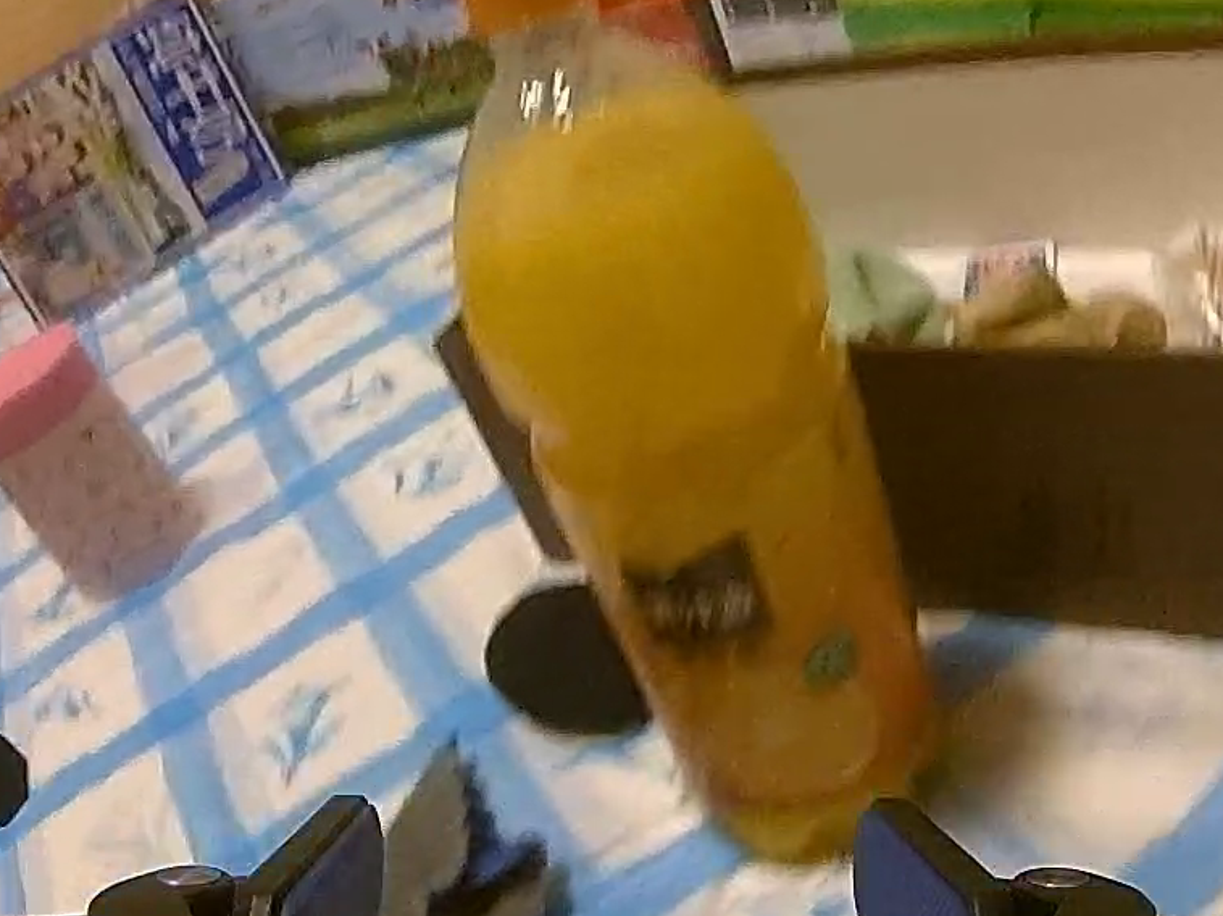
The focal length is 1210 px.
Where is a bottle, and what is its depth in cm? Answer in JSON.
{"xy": [701, 452], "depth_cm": 27.7}
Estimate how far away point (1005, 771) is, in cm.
36.2
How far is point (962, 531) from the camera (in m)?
0.387
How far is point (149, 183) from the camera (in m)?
1.024
